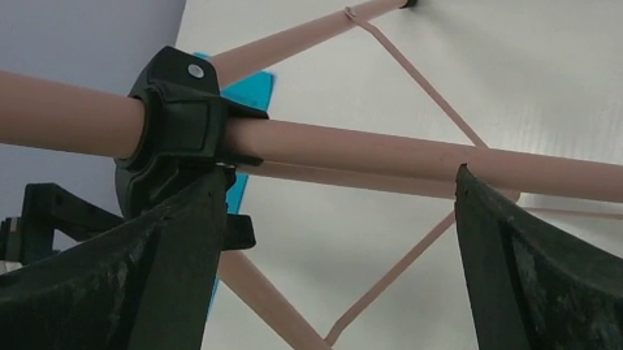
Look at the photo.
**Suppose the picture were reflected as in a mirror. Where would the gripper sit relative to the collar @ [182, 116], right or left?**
left

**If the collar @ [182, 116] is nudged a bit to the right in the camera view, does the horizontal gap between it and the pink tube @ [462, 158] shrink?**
yes

